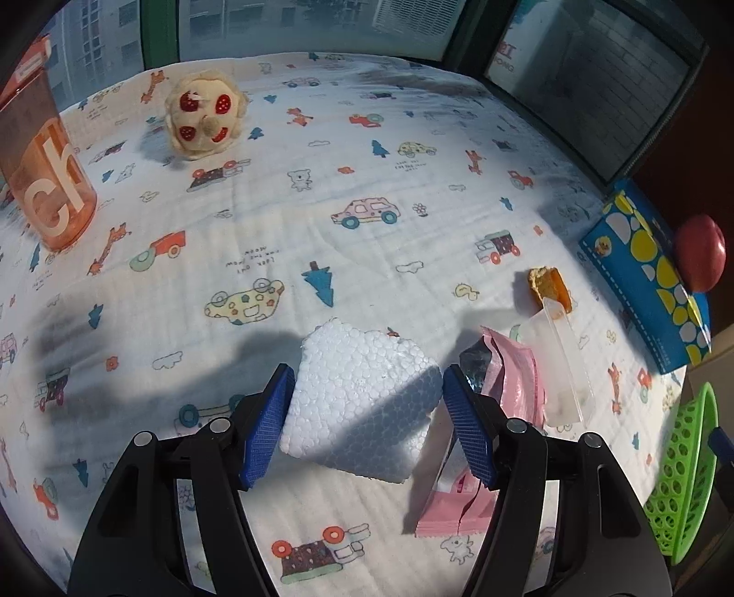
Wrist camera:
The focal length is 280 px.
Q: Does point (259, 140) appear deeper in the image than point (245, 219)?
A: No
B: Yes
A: B
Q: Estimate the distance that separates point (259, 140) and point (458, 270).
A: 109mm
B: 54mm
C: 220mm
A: C
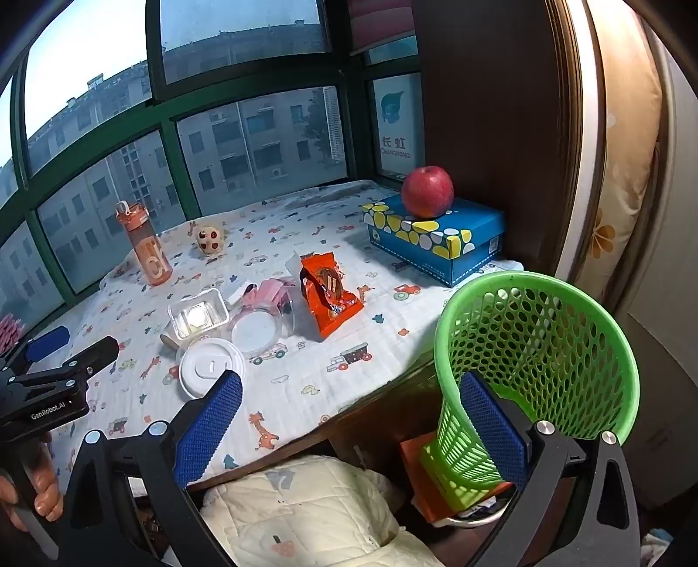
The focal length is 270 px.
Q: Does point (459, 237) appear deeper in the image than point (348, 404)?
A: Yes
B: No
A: A
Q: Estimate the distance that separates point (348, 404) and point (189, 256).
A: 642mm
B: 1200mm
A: A
